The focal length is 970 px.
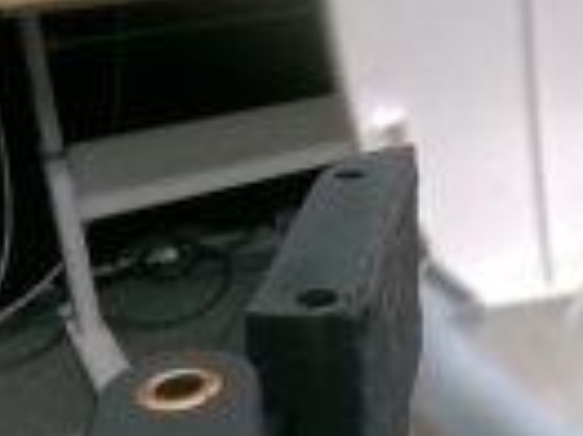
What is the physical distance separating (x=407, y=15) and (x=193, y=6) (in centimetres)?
173.8

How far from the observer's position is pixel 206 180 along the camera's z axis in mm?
1990

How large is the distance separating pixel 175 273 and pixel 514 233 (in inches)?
77.69

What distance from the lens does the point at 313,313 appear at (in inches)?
2.94

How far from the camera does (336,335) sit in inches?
2.94

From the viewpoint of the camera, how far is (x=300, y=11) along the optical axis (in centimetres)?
195.4

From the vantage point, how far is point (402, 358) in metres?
0.091

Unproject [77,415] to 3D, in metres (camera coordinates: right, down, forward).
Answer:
(-0.340, 0.327, 1.736)

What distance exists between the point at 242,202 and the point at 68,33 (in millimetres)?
600

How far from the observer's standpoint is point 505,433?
145 millimetres

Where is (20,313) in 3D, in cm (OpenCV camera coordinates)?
(-51.6, 18.6, 207.4)

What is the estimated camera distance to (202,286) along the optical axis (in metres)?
2.107

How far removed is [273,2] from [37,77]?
47.9 cm

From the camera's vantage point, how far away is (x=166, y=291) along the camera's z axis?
2096 millimetres

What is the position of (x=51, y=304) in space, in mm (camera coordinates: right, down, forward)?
(-459, 170, 2078)

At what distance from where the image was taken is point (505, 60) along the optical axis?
0.708ft
